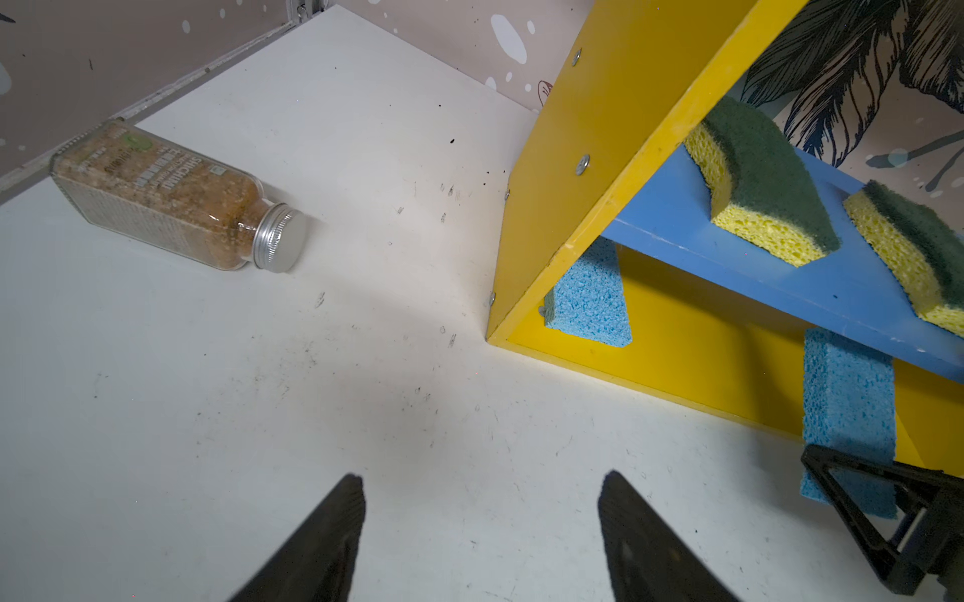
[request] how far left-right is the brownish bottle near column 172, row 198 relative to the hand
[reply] Roughly 17.0 centimetres to the left.
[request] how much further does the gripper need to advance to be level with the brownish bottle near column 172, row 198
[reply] The brownish bottle near column 172, row 198 is 13.3 centimetres ahead.
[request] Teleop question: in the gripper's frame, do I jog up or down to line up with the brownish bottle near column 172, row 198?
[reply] It's up.
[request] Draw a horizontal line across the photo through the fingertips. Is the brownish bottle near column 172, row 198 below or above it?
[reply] The brownish bottle near column 172, row 198 appears above the fingertips in the photo.
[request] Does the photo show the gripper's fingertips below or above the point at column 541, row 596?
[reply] In the photo, the gripper's fingertips are above the point at column 541, row 596.
